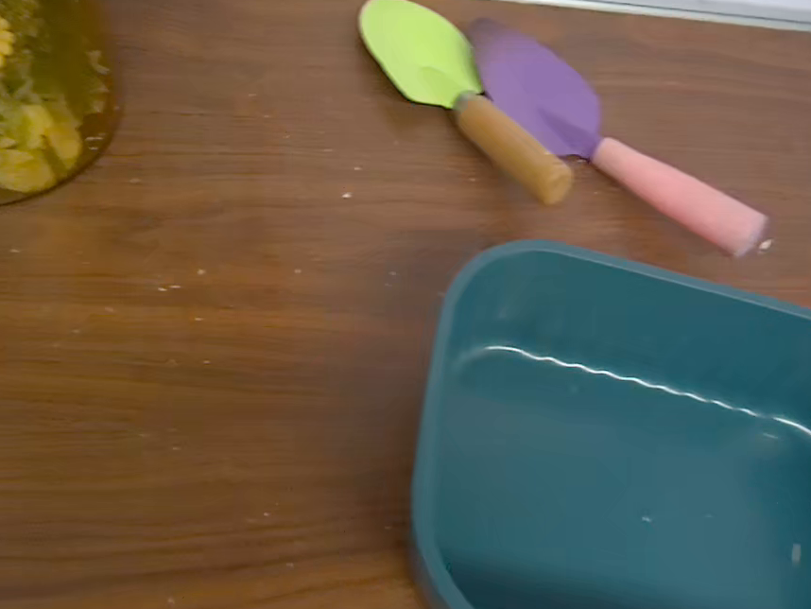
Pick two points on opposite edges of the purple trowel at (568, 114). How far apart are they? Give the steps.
Real size ≈ 21.1 cm
Edges: (467, 36), (746, 252)
Size in pixels = sqrt((746 - 467)^2 + (252 - 36)^2) = 353 px
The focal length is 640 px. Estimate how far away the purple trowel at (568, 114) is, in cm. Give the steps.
Depth = focal length * real size / size in pixels = 640 * 21.1 / 353 = 38.3 cm
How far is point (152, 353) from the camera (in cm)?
30.0
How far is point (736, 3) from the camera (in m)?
0.50
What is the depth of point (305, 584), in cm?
26.8
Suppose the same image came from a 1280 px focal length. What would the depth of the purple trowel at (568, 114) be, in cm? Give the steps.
Depth = focal length * real size / size in pixels = 1280 * 21.1 / 353 = 76.5 cm
